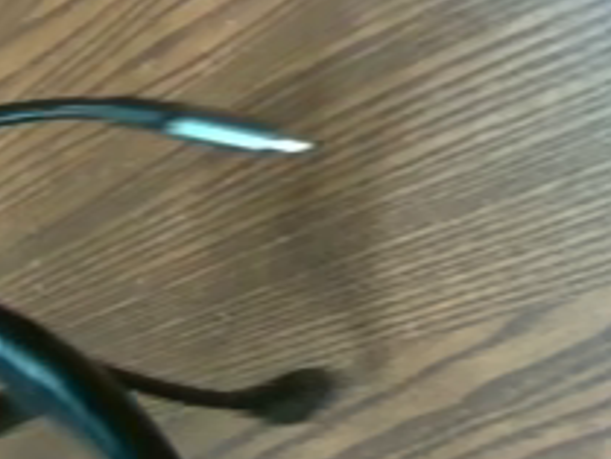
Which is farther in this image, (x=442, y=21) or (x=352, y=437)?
(x=352, y=437)

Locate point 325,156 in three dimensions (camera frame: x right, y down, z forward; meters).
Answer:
(0.006, -0.023, 0.295)

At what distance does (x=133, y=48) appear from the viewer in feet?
1.066

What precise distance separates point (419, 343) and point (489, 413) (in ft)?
0.094

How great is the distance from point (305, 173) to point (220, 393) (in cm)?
9.7

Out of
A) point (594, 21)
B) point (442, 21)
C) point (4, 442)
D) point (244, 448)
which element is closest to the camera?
point (594, 21)

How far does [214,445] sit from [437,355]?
10.8cm

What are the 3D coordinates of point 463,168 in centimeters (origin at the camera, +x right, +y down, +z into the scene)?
(4.4, -1.8, 27.2)

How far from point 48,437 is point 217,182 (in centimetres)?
16.8

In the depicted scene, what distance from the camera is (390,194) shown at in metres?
0.287

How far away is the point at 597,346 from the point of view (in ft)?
0.875

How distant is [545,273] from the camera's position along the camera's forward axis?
0.268 m

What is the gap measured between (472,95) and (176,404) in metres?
0.174

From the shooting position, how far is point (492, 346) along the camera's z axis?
0.284m

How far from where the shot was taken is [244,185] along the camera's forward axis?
316 mm

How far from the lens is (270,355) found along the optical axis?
1.090ft

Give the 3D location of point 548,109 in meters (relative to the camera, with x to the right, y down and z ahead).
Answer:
(0.063, -0.032, 0.253)

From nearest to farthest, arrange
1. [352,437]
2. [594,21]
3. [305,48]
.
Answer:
[594,21]
[305,48]
[352,437]

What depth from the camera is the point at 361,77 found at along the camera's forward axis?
0.280 meters

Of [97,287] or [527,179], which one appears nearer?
[527,179]

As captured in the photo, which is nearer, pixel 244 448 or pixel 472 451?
pixel 472 451

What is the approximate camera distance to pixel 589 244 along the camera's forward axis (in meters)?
0.259

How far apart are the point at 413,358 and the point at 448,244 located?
4.1cm
